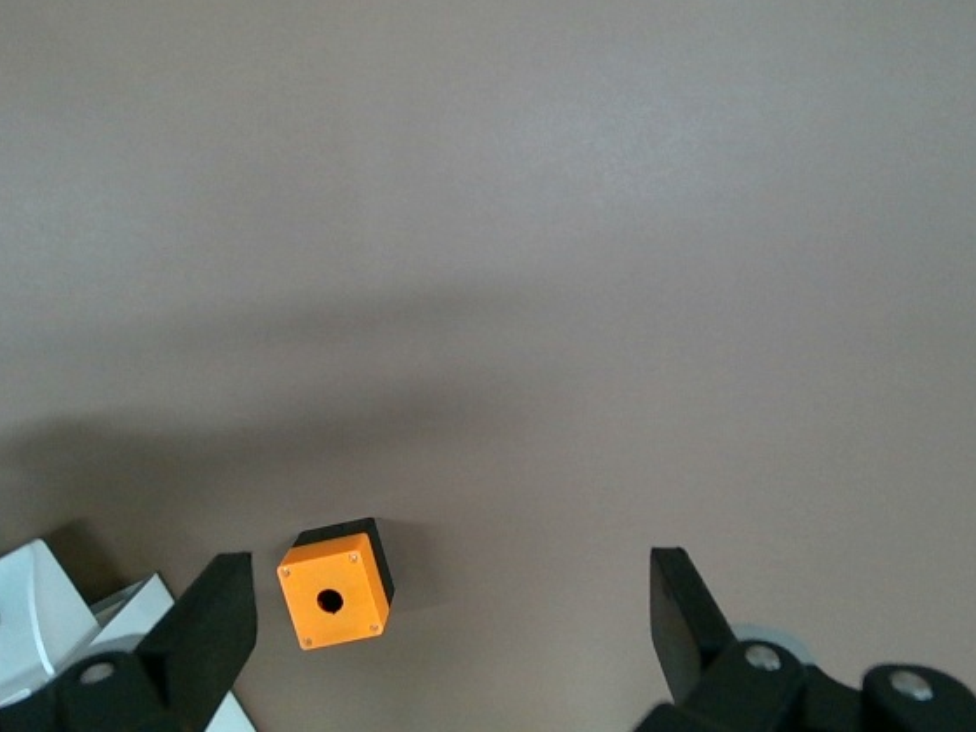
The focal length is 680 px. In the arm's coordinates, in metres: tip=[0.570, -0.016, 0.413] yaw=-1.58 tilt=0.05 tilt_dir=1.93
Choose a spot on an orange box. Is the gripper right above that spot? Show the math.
Orange box: pixel (337, 582)
Where the gripper would land: (504, 320)
Gap right in the picture ≈ -0.139 m
Gap up in the picture ≈ -0.208 m
Picture right, in the arm's axes = (cos(yaw), sin(yaw)) = (cos(-1.58), sin(-1.58)) = (-0.009, -1.000)
Picture up, in the arm's axes = (-sin(yaw), cos(yaw)) = (1.000, -0.009)
Move = gap right × picture right + gap up × picture up = -0.139 × (-0.009, -1.000) + (-0.208) × (1.000, -0.009) = (-0.207, 0.141) m
New position = tip + move = (0.570, -0.016) + (-0.207, 0.141) = (0.363, 0.125) m
Distance to move = √((-0.207)² + 0.141²) = 0.250 m
Lined up (within 0.02 m)? 0.250 ≥ 0.02, so no
